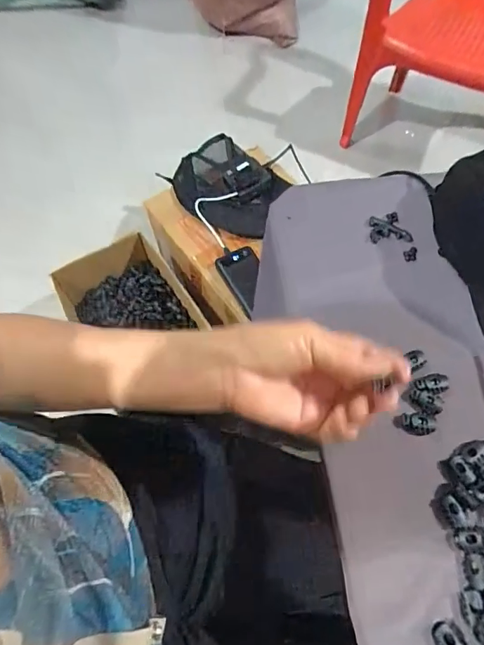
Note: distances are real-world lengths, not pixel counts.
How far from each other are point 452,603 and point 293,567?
166mm

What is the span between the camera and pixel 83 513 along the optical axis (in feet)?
1.103

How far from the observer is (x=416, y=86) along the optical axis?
53.39 inches

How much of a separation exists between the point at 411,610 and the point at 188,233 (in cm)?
70.9

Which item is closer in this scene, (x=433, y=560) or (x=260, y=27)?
(x=433, y=560)

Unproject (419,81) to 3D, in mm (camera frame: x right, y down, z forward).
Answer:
(566, -771, 1353)

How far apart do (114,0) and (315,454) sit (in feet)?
7.938

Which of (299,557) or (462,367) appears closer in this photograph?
(462,367)

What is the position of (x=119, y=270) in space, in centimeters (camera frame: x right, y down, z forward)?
(-27.0, -12.0, 100.8)

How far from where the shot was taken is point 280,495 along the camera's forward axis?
1.521 ft

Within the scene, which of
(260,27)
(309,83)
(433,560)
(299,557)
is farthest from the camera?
(260,27)

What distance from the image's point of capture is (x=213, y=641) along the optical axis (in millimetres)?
417

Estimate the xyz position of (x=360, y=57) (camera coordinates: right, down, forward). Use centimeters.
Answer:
(29.9, -66.8, 107.2)

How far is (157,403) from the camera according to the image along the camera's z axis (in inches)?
12.10

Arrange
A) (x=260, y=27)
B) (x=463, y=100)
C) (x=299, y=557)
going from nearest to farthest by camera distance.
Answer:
(x=299, y=557) < (x=463, y=100) < (x=260, y=27)

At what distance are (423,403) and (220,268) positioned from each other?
1.715 feet

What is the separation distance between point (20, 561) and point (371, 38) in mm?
1194

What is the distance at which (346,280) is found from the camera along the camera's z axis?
452 millimetres

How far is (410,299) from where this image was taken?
1.434 ft

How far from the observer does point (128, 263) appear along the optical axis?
995 mm

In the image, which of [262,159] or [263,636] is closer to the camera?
[263,636]

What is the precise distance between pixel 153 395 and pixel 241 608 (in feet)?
0.835

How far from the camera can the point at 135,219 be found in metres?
1.253
